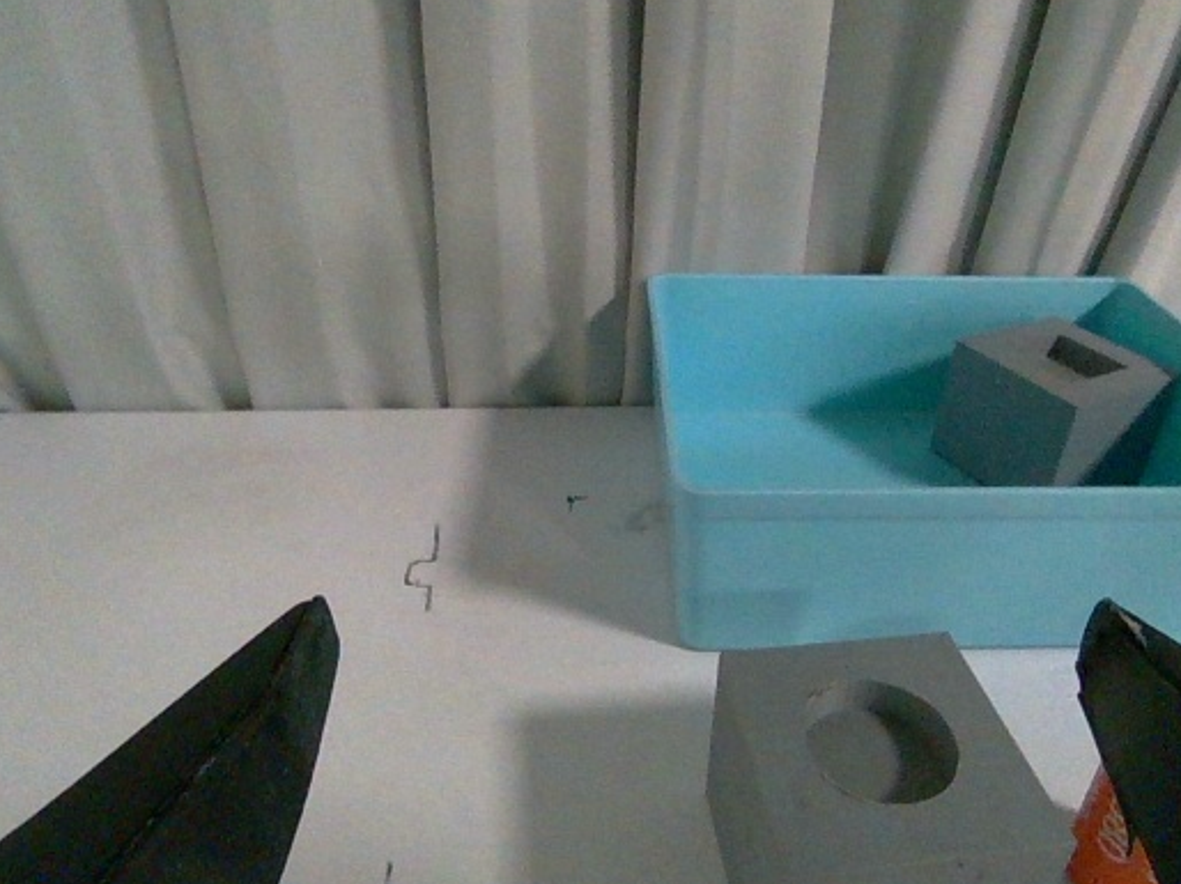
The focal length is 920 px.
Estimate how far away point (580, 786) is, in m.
0.380
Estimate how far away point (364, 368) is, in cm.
62.2
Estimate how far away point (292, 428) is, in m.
0.617
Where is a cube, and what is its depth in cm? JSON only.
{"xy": [885, 823], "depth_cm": 27.6}
